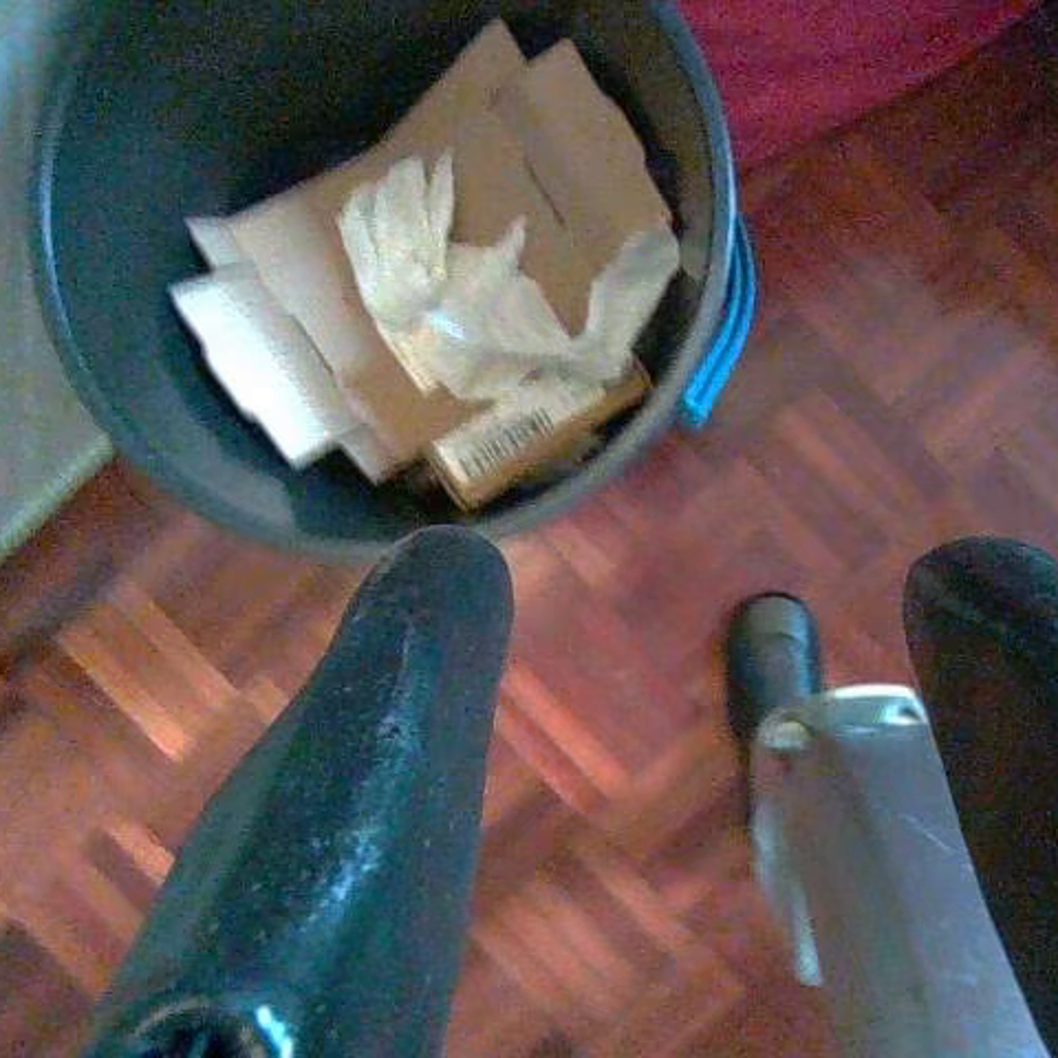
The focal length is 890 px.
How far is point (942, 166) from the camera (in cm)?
65.8
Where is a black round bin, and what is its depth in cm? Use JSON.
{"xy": [188, 109], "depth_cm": 45.3}
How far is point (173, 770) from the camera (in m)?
0.658
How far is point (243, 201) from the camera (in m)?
0.504
